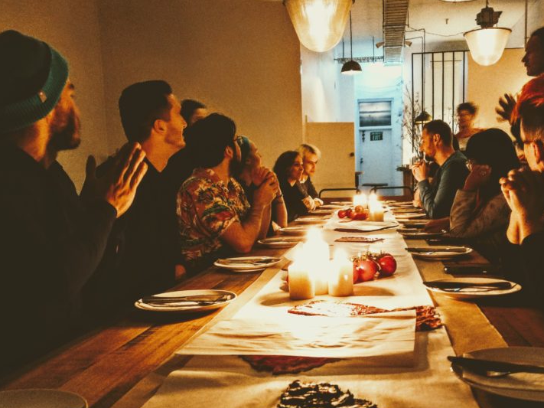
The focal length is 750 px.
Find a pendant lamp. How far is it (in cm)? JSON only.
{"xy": [487, 37], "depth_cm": 480.4}
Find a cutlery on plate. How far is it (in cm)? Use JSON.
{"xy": [529, 367], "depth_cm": 99.4}
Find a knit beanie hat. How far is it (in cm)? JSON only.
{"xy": [14, 81], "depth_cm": 145.2}
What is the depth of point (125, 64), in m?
5.071
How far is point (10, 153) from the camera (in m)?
1.470
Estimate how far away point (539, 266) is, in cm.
144.9
